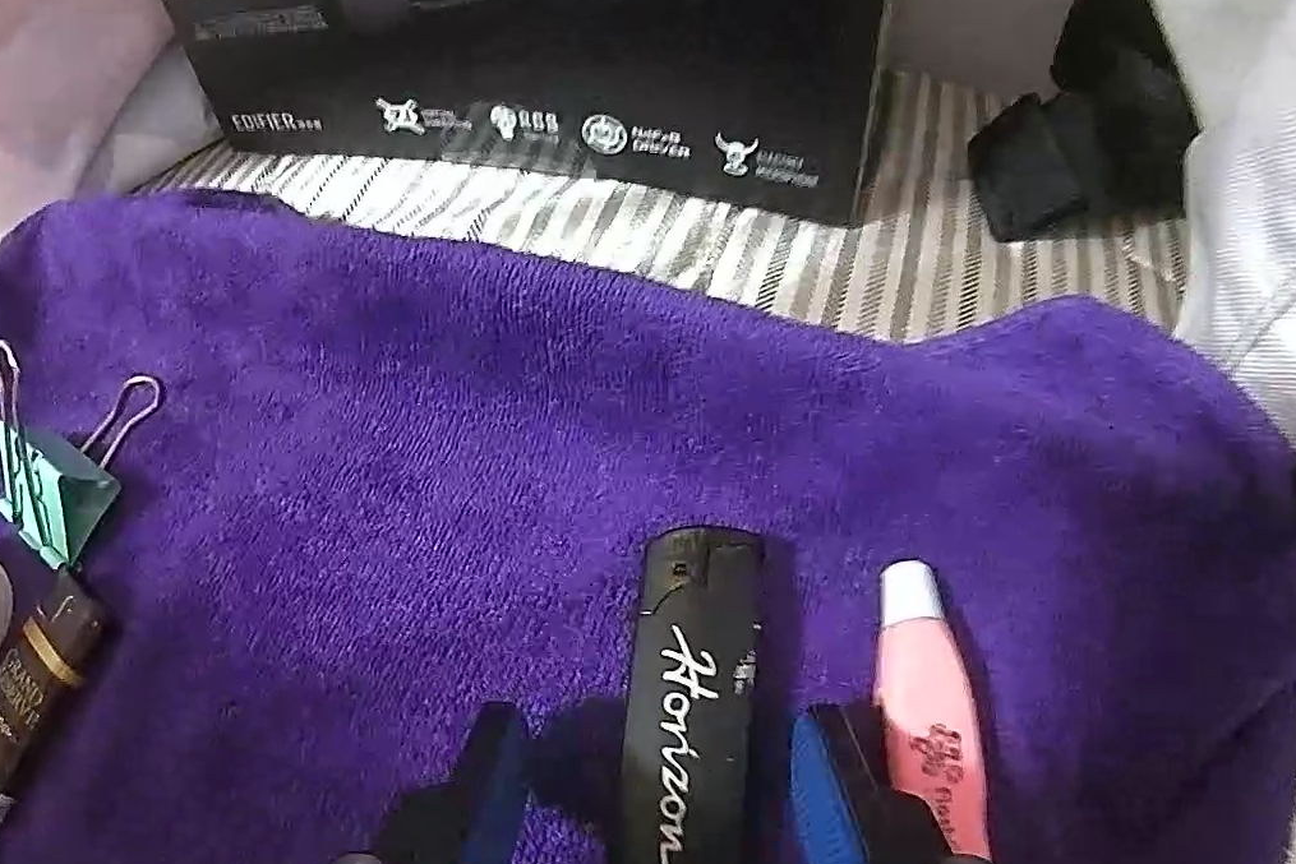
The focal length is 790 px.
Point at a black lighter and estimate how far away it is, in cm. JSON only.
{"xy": [677, 846], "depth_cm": 11.2}
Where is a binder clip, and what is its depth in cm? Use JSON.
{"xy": [59, 489], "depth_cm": 14.0}
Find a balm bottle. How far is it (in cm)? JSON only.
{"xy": [925, 691], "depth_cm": 12.1}
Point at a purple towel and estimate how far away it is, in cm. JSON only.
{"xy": [406, 471], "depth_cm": 15.6}
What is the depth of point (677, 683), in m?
0.123
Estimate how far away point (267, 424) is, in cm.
16.4
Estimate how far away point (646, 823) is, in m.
0.115
